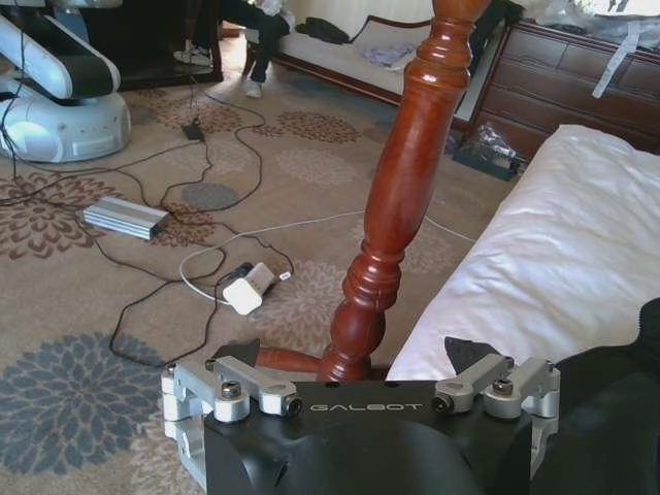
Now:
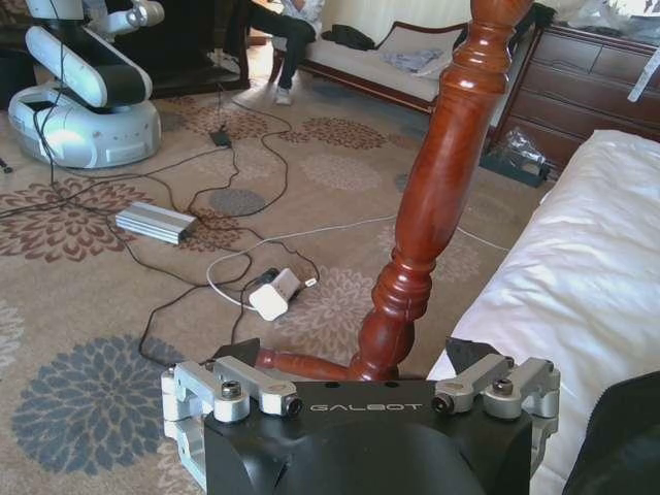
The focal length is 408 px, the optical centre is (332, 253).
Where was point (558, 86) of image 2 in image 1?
[527, 81]
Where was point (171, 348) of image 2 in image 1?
[143, 344]
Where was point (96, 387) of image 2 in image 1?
[65, 386]
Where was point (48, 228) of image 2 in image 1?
[12, 224]
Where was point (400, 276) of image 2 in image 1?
[370, 268]
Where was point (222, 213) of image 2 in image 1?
[195, 208]
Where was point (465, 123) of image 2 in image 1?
[429, 116]
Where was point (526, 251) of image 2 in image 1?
[490, 241]
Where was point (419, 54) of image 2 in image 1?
[392, 48]
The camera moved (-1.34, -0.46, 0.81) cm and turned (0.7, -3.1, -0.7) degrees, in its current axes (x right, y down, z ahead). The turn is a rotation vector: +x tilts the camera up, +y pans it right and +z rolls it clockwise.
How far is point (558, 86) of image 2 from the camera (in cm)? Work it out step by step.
In image 1: (527, 81)
Lens distortion: small
Corrected for the turn = (527, 81) rotated by (-0.7, 3.1, 0.7) degrees = (556, 85)
Shift in x = 556 - 558 = -2 px, too small to triangulate
Depth: about 260.4 cm
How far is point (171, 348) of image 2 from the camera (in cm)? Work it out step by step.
In image 1: (143, 344)
Lens distortion: small
Corrected for the turn = (143, 344) rotated by (-0.7, 3.1, 0.7) degrees = (168, 345)
Shift in x = 168 - 171 = -3 px, too small to triangulate
Depth: about 110.9 cm
